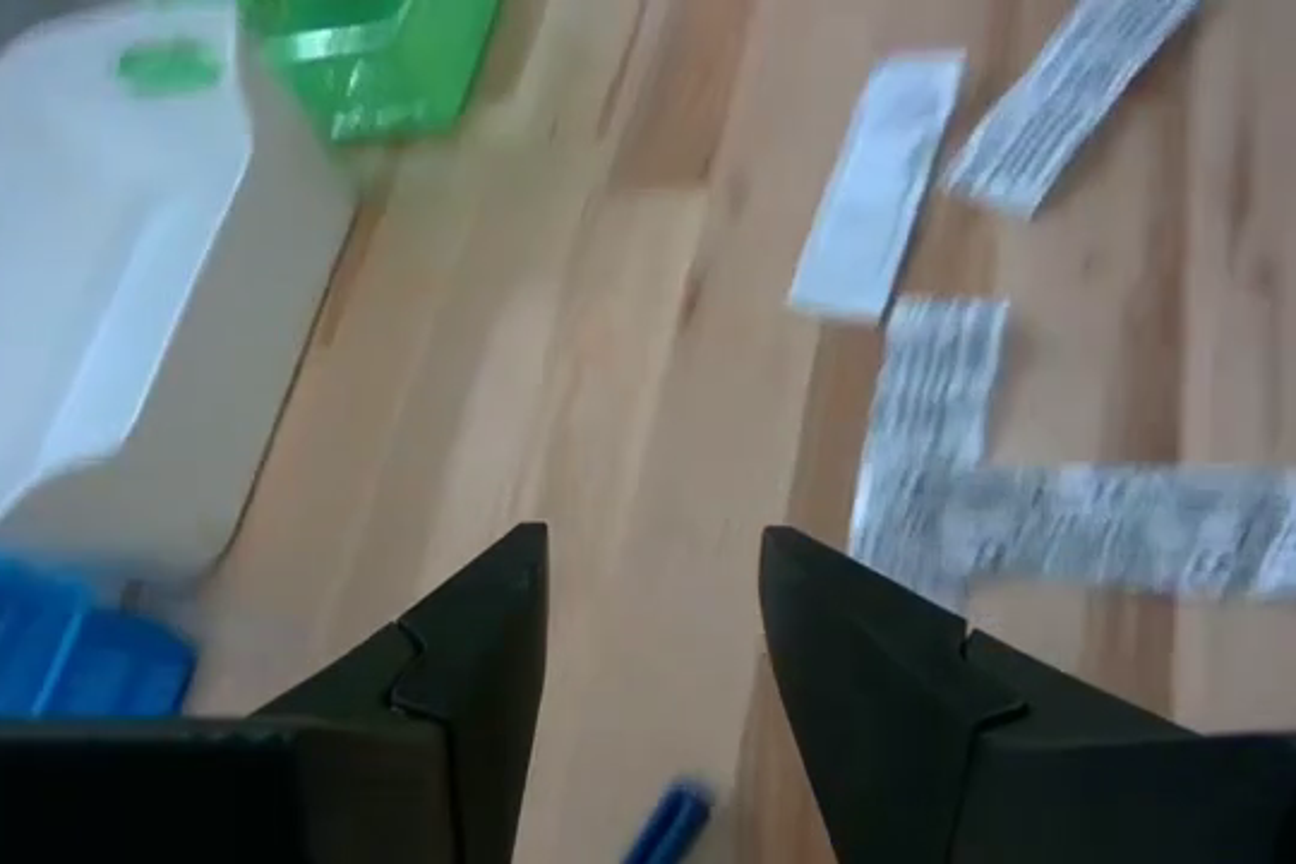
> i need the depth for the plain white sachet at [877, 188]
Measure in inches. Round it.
9in
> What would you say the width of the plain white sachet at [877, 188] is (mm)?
28mm
